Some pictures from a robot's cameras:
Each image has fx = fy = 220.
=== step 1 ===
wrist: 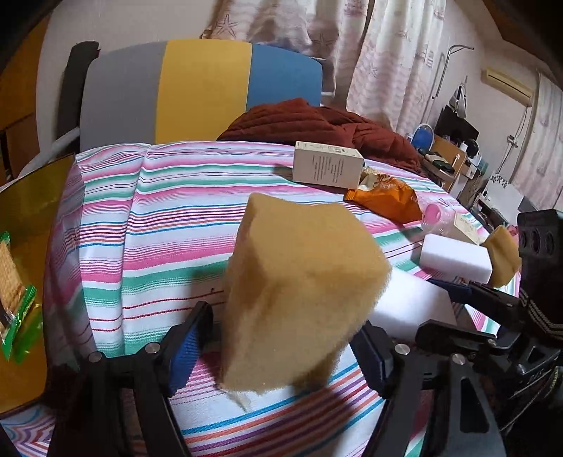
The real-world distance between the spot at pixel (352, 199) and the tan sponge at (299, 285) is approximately 25.4 centimeters.
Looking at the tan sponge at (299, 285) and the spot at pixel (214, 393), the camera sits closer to the tan sponge at (299, 285).
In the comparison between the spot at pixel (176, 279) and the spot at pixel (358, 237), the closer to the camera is the spot at pixel (358, 237).
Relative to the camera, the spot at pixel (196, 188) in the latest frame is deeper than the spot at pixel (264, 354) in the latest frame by 14.7 centimeters.
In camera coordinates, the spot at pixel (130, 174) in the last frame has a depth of 22.1 centimeters.
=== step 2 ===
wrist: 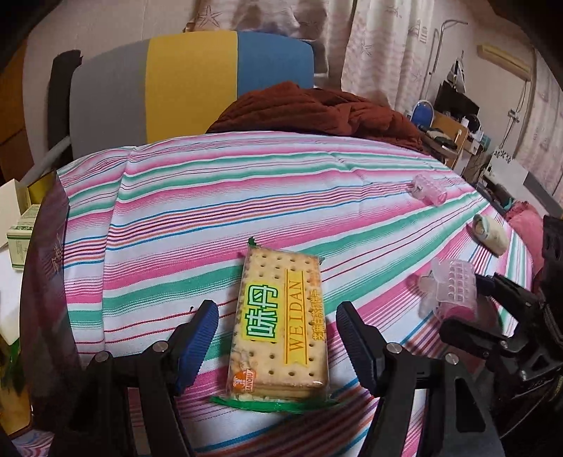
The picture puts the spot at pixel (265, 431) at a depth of 7.5 centimeters.
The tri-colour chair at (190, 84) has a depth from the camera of 60.9 centimeters.
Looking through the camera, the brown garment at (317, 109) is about 36.2 centimeters away.
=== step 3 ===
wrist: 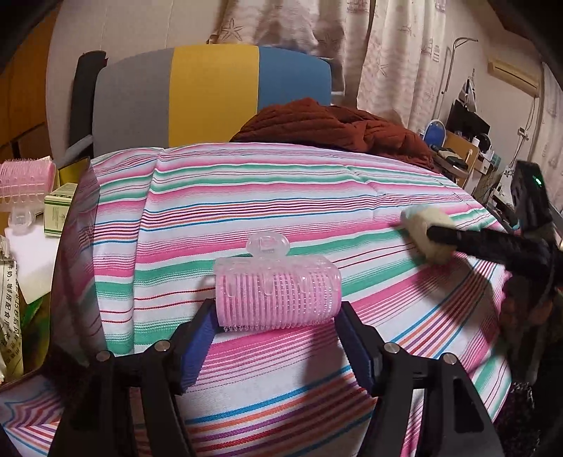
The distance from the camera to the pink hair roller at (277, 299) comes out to 10.2 centimeters.
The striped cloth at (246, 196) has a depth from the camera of 22.7 centimeters.
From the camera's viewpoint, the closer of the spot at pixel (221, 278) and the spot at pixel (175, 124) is the spot at pixel (221, 278).
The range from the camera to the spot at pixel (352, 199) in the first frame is 28.2 centimeters.
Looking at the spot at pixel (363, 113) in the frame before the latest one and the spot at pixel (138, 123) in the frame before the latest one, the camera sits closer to the spot at pixel (363, 113) in the frame before the latest one.
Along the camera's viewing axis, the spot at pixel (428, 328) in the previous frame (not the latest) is 12.6 centimeters out.
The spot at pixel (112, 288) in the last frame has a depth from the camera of 12.0 centimeters.
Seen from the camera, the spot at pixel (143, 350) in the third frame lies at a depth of 9.1 centimeters.
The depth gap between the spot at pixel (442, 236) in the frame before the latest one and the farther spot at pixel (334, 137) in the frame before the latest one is 19.4 centimeters.
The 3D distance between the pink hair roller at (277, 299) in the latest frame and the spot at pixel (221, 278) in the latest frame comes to 2.9 centimeters.
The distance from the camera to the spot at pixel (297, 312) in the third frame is 10.3 centimeters.
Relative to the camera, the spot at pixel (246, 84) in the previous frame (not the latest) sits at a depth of 69.4 centimeters.
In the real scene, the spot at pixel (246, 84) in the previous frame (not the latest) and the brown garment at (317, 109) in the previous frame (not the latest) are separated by 54.8 centimeters, point to point.
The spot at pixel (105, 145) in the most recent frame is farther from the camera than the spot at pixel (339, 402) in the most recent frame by 53.6 centimeters.
